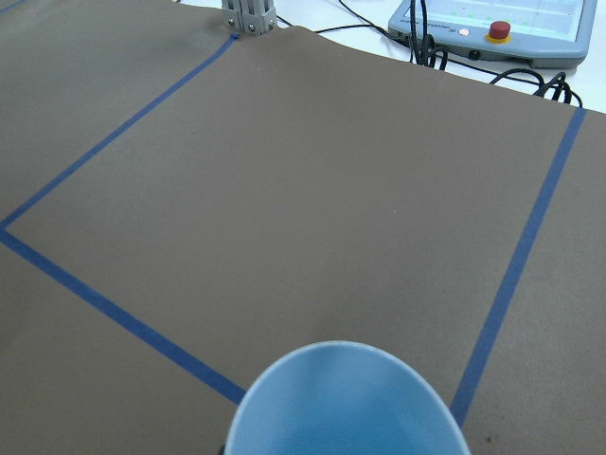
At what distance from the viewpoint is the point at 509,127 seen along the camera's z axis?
0.431 meters

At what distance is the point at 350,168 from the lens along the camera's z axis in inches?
16.18

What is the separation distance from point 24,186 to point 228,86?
23.4cm

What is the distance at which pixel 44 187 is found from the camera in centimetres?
41.8

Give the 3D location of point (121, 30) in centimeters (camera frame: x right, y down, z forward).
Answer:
(-25.3, -27.2, 60.8)

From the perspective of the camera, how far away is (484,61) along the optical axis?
64.3 cm

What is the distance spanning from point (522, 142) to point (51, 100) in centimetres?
51.4

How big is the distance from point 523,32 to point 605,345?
0.525 meters

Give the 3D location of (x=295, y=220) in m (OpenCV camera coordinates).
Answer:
(-0.006, -0.005, 0.376)

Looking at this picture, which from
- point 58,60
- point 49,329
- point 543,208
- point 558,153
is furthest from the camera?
point 58,60

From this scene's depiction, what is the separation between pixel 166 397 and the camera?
0.949 ft

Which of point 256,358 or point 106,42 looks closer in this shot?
point 256,358

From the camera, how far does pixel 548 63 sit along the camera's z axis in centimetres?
62.4

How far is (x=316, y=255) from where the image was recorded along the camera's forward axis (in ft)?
1.155

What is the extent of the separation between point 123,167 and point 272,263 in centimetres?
19.1

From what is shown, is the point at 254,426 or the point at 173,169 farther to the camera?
the point at 173,169

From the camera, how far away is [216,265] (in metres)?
0.352

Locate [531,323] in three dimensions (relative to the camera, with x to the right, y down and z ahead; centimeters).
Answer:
(16.1, 6.9, 30.7)

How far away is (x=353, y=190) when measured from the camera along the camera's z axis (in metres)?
0.393

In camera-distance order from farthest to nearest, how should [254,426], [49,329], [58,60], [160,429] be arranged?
[58,60]
[49,329]
[160,429]
[254,426]

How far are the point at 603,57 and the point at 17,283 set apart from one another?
30.40 inches

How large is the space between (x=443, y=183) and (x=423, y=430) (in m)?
0.270

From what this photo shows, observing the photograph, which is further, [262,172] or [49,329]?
[262,172]
